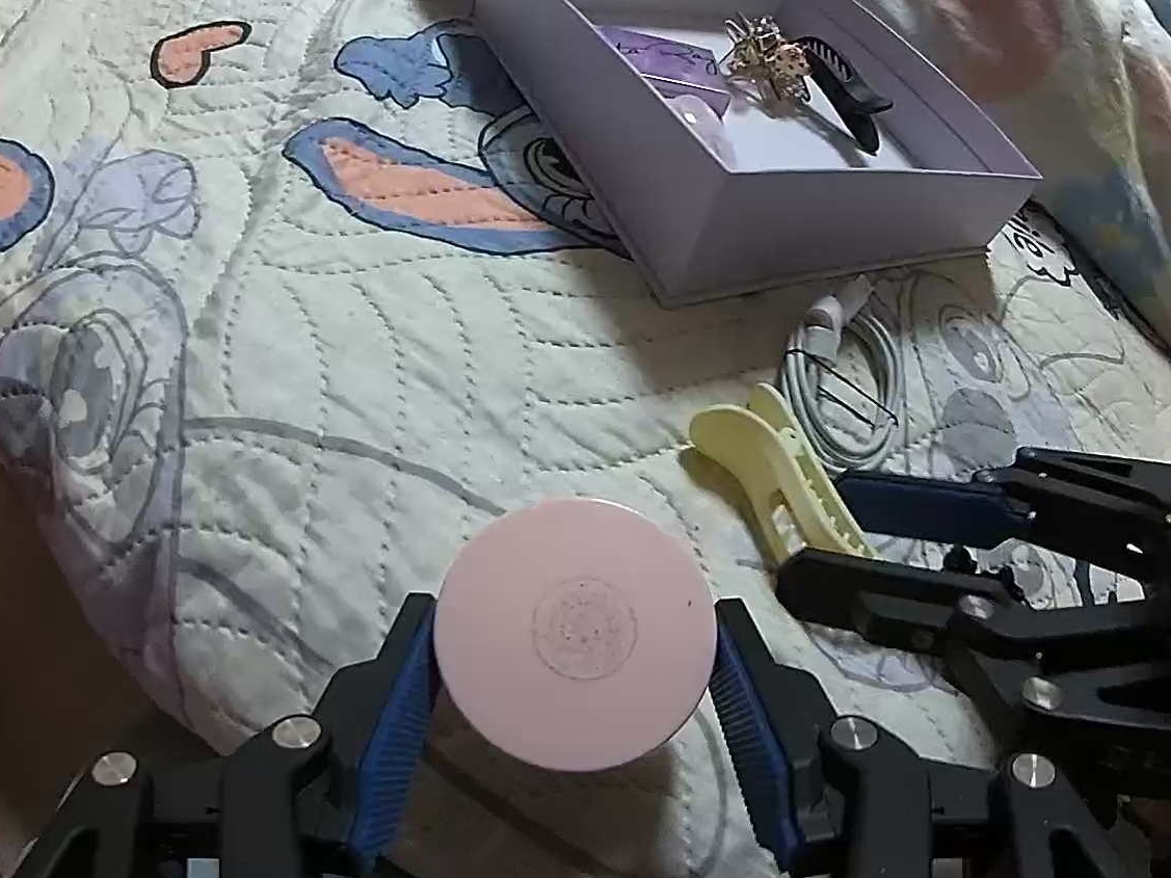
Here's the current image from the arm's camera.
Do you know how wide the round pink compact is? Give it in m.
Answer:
0.049 metres
